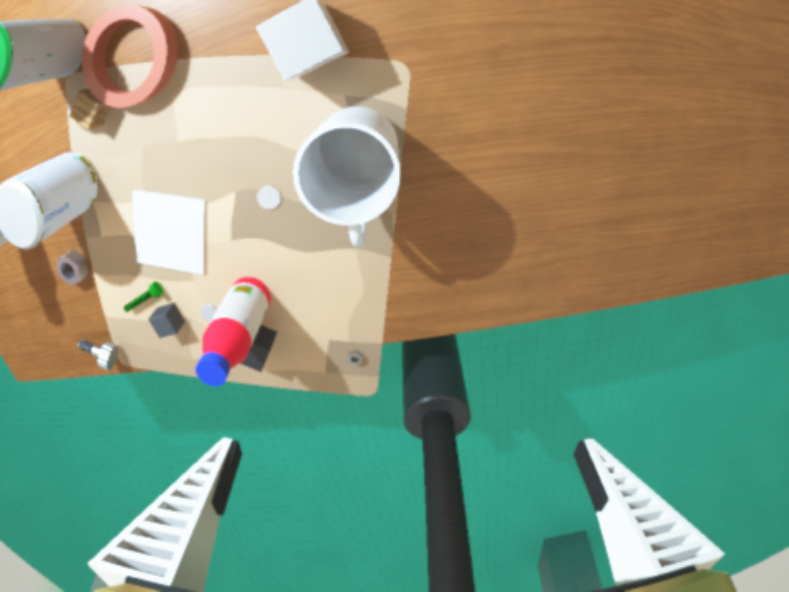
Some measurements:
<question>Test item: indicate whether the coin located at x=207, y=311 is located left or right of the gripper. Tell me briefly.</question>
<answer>Left, that's it.</answer>
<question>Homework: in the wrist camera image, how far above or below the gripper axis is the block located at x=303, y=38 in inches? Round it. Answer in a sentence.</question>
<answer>Go 5 inches up.</answer>
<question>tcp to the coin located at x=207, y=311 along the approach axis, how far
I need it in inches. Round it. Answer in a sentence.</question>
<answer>That'd be 13 inches.</answer>
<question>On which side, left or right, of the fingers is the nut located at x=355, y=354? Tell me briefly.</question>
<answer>Easy: left.</answer>
